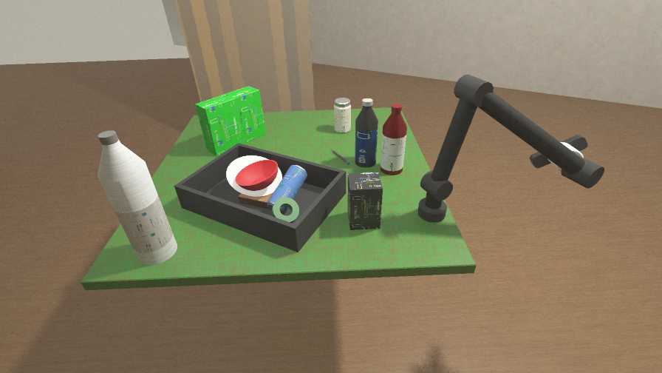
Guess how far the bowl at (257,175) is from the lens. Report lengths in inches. Looks like 39.6 in.
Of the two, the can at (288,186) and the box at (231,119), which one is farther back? It's the box.
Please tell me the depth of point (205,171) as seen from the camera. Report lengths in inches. Looks like 39.7 in.
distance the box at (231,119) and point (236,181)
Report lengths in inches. Around 13.3 in, point to point.
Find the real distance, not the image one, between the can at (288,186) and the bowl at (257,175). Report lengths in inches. ~5.7 in
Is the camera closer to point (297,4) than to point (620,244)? no
